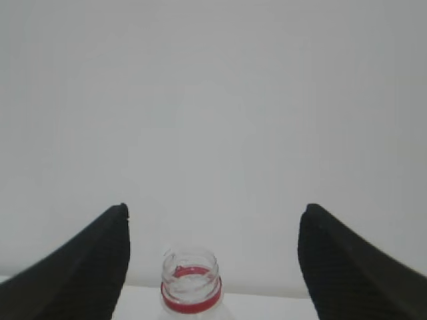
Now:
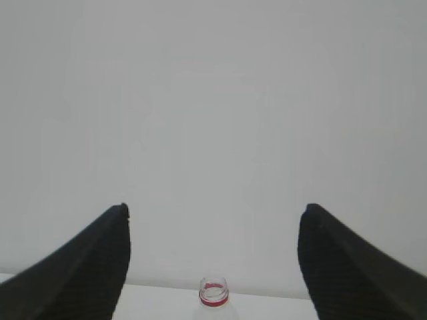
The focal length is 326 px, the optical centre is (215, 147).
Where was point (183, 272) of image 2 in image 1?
[160, 266]
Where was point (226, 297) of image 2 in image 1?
[217, 293]
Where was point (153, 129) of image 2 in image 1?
[112, 59]
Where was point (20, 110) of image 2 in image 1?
out of view
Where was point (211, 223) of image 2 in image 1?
[198, 195]
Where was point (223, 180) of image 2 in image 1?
[213, 133]
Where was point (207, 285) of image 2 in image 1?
[179, 269]
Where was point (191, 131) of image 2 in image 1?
[167, 61]
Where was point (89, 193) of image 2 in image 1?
[28, 157]
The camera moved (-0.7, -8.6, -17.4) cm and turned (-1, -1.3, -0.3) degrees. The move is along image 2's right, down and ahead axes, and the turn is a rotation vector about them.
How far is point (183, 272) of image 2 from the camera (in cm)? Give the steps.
Match in image 1: (160, 266)
Lens distortion: small
Corrected for the turn = (160, 266) rotated by (1, 1.3, 0.3) degrees = (167, 259)
Shift in x = 167 − 183 = -16 px
Pixels from centre = 167 − 215 = -48 px
Depth = (focal length × move right − pixels from centre × move ahead) / shift = (326 × (-0.7) − (-48) × (-17.4)) / (-16) = (-228.2 − 835.2) / (-16) = -1063.4 / (-16) = 66.5 cm
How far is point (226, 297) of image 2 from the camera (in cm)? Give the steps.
Match in image 1: (217, 293)
Lens distortion: small
Corrected for the turn = (217, 293) rotated by (1, 1.3, 0.3) degrees = (224, 286)
Shift in y = 286 − 297 = -11 px
Pixels from centre = 286 − 147 = 139 px
Depth = (focal length × move down − pixels from centre × move ahead) / shift = (326 × (-8.6) − 139 × (-17.4)) / (-11) = (-2803.6 − (-2418.6)) / (-11) = -385 / (-11) = 35.0 cm
